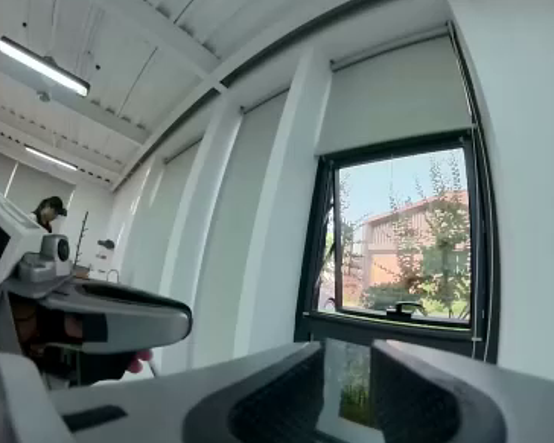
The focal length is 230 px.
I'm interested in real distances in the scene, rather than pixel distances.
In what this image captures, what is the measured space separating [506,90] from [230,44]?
188.7cm

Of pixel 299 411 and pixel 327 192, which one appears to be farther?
pixel 327 192

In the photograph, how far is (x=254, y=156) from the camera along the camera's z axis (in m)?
1.562

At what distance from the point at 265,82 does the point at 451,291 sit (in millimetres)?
1792

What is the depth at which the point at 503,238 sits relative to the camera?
452 millimetres

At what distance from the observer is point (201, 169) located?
1671mm

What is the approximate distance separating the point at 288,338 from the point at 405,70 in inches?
54.17

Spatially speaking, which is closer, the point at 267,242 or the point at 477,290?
the point at 477,290

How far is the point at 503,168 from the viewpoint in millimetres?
364

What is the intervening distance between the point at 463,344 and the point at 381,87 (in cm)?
118.2

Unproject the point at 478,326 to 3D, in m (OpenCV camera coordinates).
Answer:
(0.586, 0.326, 0.475)

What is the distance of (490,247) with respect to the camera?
492mm

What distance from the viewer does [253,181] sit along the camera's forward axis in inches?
57.83

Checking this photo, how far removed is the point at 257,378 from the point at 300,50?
1682 millimetres

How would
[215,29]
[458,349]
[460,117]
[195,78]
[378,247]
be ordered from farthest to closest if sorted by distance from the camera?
[195,78]
[215,29]
[378,247]
[460,117]
[458,349]

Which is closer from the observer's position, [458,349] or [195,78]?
[458,349]

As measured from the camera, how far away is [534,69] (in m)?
0.326

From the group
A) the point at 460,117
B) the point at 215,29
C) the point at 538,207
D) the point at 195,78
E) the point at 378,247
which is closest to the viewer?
the point at 538,207

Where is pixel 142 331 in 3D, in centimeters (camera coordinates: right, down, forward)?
(-9.6, 7.3, 14.8)

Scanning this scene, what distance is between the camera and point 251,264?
2.852 feet

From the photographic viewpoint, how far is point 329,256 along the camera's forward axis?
1.137 m

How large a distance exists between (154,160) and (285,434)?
3.548 meters

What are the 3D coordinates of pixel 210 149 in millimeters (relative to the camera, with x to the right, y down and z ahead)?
(-503, -525, 1726)
